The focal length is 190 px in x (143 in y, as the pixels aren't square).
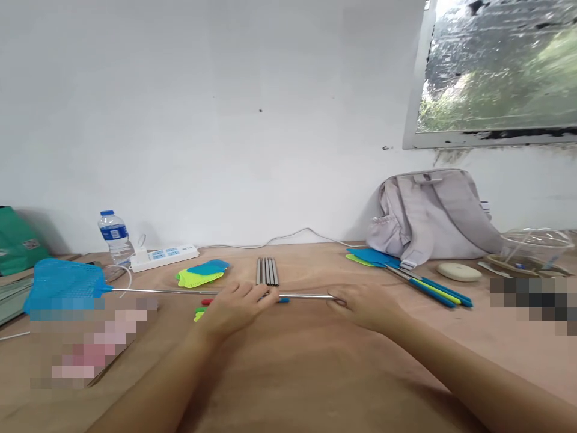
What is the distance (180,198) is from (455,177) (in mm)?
886

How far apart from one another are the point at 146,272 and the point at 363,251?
0.67 m

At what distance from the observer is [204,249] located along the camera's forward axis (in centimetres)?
69.3

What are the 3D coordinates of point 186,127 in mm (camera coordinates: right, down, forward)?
(-315, -364, 562)

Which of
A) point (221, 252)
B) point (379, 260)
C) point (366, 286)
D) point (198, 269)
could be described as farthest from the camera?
point (221, 252)

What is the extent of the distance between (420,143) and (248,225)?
2.423 feet

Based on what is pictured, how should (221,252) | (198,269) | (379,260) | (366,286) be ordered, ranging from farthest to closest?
(221,252), (379,260), (198,269), (366,286)

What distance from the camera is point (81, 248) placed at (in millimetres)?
681

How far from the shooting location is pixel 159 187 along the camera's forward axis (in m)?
0.60

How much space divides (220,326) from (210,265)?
33.5 cm

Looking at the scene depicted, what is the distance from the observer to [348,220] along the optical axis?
2.470 ft

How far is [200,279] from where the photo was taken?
1.538ft

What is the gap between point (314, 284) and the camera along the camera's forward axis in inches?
18.57

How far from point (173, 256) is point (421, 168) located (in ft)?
3.10

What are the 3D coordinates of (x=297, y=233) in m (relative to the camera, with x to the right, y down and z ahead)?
(0.029, 0.084, 0.730)

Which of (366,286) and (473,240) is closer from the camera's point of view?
(366,286)

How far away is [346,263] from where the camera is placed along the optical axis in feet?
1.96

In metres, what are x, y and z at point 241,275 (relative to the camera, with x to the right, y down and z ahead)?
(-0.128, 0.209, 0.500)

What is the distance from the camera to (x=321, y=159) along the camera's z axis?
65.7 centimetres

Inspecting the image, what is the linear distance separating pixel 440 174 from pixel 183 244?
36.73 inches

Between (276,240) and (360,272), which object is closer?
(360,272)

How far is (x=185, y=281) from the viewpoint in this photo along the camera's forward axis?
46.0 centimetres
